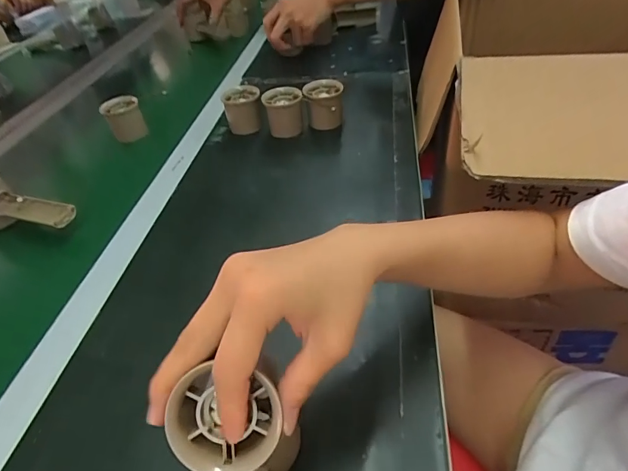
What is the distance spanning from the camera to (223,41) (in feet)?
3.34

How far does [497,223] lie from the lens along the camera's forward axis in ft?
1.00

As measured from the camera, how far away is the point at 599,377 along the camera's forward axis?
17.19 inches

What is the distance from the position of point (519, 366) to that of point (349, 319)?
1.171 feet

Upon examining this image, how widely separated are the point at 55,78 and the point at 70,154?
0.64 metres

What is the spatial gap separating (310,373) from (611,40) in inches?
30.46

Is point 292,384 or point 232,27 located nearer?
point 292,384

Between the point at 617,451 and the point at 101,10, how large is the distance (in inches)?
56.65

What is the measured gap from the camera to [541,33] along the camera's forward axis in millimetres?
665

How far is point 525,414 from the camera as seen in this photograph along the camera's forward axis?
456 millimetres

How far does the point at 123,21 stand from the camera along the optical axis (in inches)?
50.54

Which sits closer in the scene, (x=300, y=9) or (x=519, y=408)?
(x=519, y=408)

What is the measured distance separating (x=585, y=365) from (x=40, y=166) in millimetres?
1998

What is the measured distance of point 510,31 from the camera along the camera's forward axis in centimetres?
65.7

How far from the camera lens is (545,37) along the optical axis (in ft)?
2.19

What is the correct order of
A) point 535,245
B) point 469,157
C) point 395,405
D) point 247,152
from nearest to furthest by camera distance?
1. point 535,245
2. point 469,157
3. point 395,405
4. point 247,152

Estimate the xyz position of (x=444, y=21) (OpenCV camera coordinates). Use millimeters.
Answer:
(224, -368, 693)

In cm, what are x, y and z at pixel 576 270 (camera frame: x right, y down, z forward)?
(20.6, 2.7, 31.7)

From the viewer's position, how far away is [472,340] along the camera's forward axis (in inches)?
18.79

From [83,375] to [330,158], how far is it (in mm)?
395

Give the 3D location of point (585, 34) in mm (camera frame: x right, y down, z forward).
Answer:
(447, -331, 665)

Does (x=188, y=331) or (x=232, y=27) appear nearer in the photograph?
(x=188, y=331)

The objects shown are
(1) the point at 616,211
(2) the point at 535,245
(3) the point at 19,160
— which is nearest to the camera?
(1) the point at 616,211
